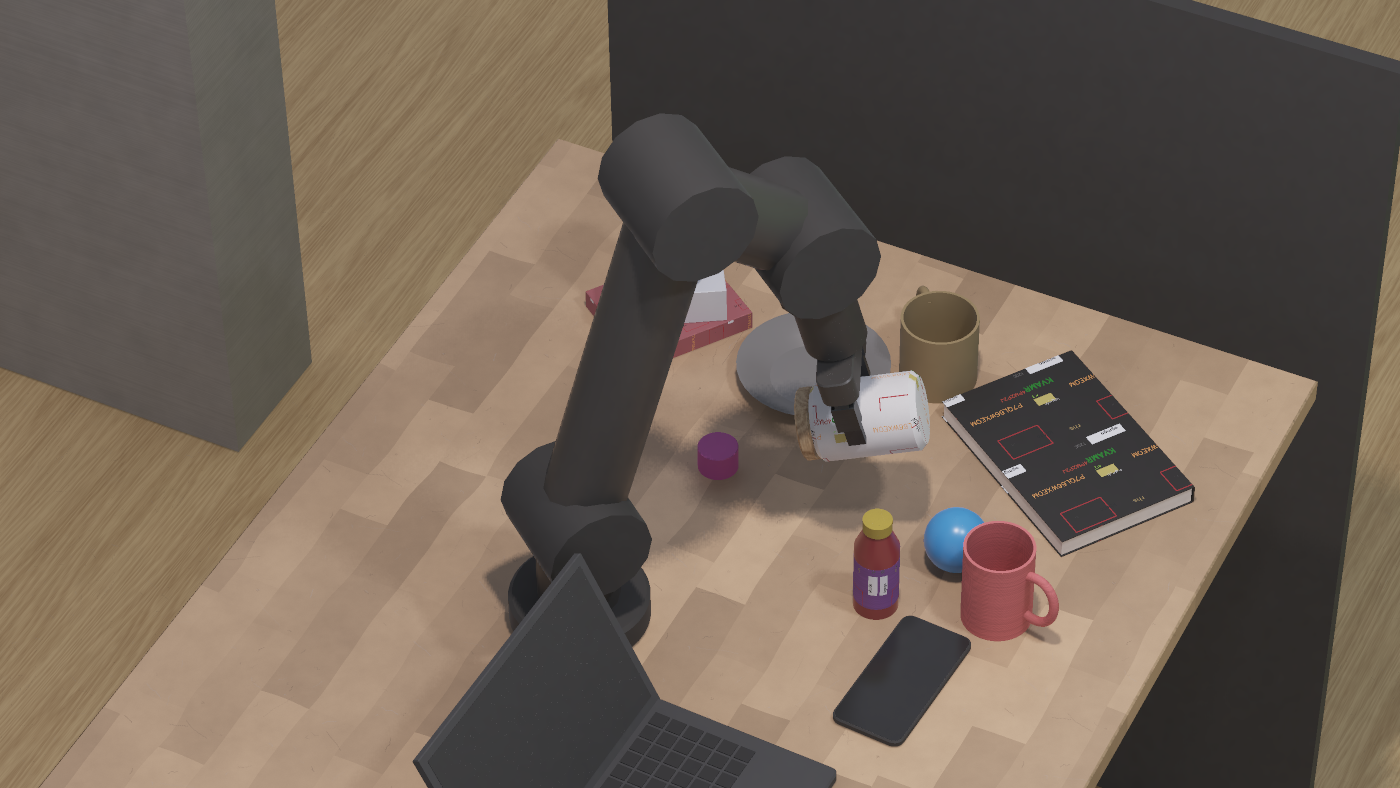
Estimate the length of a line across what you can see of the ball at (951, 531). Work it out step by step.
Real span: about 6.2 cm
Opposite edges: (937, 565), (962, 508)
Apparent span = sqrt((962 - 937)^2 + (565 - 508)^2) = 62 px
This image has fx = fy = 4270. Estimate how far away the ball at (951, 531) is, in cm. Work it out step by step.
Distance = focal length * real span / apparent span = 4270 * 6.2 / 62 = 427.0 cm
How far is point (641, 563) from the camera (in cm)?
419.9
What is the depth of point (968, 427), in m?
4.455
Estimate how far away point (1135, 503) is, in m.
4.372
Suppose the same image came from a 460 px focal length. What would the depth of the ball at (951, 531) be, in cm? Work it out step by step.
Distance = focal length * real span / apparent span = 460 * 6.2 / 62 = 46.0 cm
